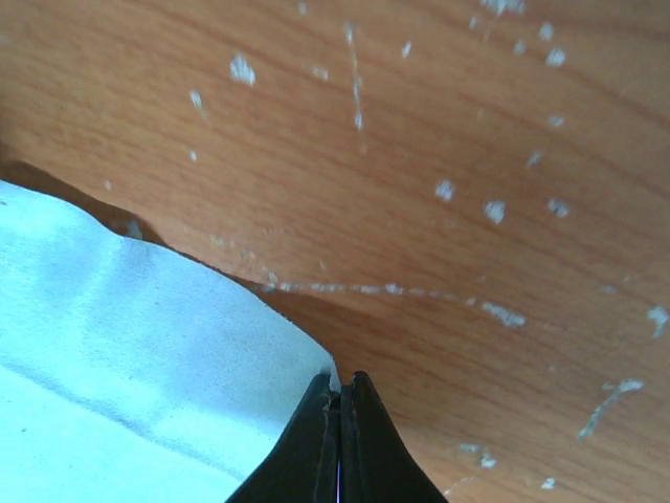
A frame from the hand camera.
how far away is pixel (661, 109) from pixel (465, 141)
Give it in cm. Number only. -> 4.1
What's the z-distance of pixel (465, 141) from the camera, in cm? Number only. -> 8.9
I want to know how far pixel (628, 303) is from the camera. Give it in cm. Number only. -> 9.3
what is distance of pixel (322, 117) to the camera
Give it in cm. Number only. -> 9.1
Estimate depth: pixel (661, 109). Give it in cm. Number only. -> 8.5
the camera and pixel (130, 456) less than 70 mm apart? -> No.
